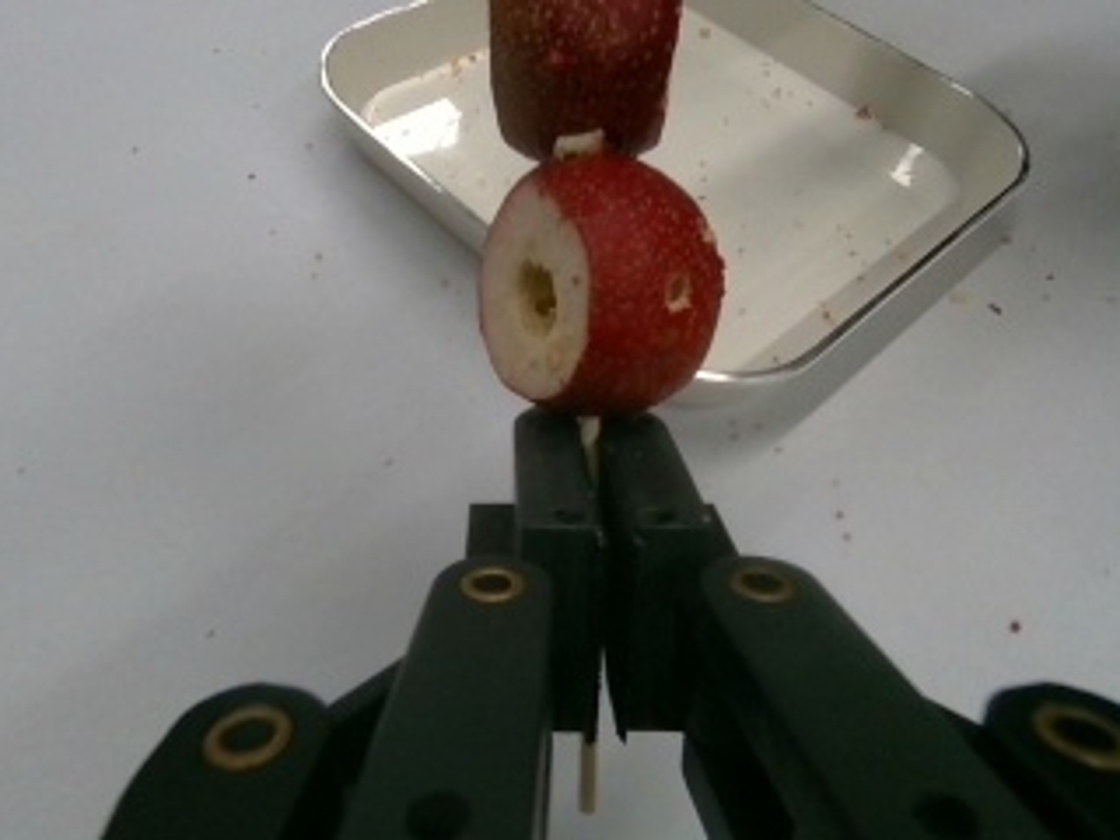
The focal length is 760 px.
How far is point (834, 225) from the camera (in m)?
0.200
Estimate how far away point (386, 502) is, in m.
0.146
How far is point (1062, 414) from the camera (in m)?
0.173
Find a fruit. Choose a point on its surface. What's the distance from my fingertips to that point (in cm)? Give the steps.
Where the fingertips would meet: pixel (573, 463), depth ≈ 11.2 cm
Fruit: pixel (603, 271), depth ≈ 6.9 cm
Ahead = object depth - fingertip depth = 6.9 - 11.2 = -4.3 cm
Right of the fingertips ≈ -0.1 cm
Down from the fingertips ≈ -2.0 cm
Straight-line distance = √(ahead² + right² + down²) = √((-4.3)² + (-0.1)² + (-2.0)²) = 4.7 cm
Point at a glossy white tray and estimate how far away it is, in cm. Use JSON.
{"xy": [852, 166], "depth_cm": 21.6}
